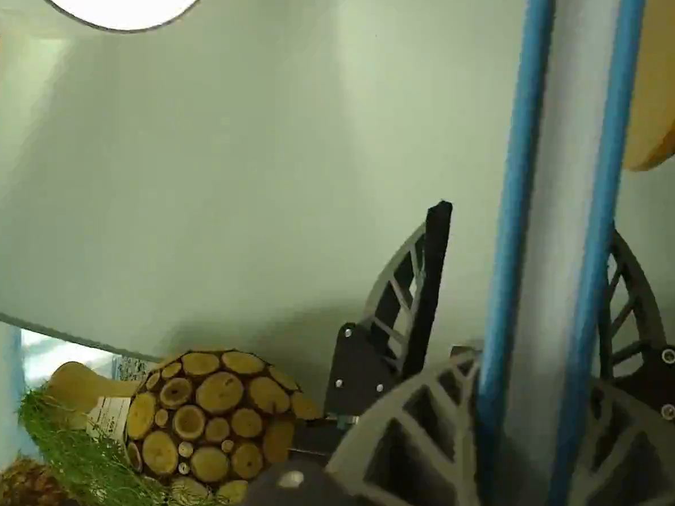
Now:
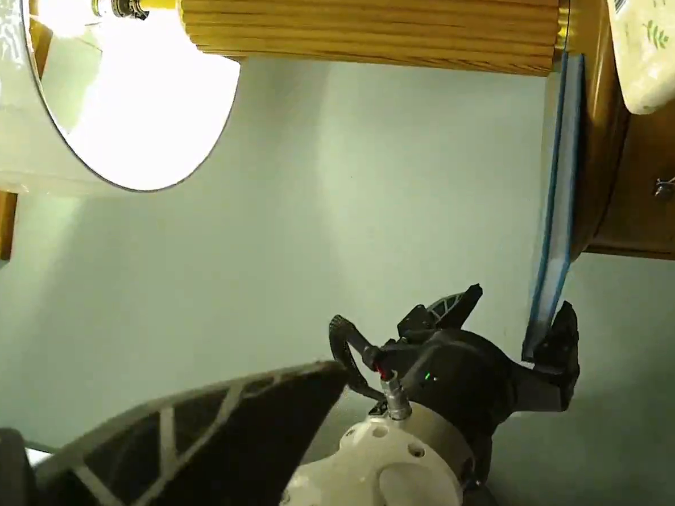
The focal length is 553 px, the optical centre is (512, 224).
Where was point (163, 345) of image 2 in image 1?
[154, 218]
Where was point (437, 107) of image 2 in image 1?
out of view
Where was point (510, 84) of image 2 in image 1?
out of view
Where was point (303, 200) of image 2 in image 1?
[317, 60]
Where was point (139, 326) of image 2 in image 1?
[128, 195]
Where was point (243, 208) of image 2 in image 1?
[247, 65]
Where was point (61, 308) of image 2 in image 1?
[43, 171]
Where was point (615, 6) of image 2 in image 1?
out of view
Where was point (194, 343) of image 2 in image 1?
[188, 217]
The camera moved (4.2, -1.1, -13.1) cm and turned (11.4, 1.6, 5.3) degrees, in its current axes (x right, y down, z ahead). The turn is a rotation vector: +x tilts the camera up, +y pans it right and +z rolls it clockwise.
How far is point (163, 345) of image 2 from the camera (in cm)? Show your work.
Match in image 1: (154, 218)
Lens distortion: too large to triangulate
Depth by eye ~ 89.2 cm
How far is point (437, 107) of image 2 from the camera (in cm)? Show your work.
Match in image 1: out of view, so can't triangulate
Depth by eye ~ 97.3 cm
